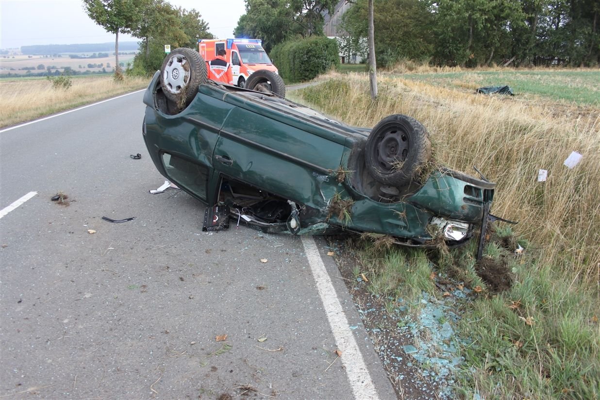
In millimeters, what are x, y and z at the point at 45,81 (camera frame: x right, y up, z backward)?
(-20136, 9386, -34688)

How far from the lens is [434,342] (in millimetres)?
2904

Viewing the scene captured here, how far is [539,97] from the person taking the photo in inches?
634

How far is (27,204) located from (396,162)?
4.43 m

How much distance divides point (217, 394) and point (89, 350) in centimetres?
96

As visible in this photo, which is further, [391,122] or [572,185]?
[572,185]

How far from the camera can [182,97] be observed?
15.3 ft

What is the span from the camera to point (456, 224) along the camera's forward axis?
147 inches

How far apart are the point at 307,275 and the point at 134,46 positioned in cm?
4935

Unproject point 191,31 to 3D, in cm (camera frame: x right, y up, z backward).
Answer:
(-1468, 2282, -5934)

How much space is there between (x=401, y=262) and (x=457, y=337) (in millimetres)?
1016

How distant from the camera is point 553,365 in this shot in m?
2.57

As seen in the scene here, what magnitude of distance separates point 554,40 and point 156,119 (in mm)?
56886

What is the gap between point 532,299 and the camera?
3.25 metres

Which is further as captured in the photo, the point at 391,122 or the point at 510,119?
the point at 510,119

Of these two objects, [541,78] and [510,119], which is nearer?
[510,119]

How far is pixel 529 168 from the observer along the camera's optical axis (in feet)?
18.8

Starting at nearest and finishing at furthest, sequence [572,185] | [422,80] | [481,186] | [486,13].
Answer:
[481,186] < [572,185] < [422,80] < [486,13]

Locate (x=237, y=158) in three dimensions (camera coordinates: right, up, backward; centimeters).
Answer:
(-61, 41, -431)

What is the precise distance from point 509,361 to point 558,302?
902mm

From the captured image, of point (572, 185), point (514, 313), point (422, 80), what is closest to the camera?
point (514, 313)

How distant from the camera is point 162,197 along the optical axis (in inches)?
224

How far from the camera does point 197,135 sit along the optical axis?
4516mm
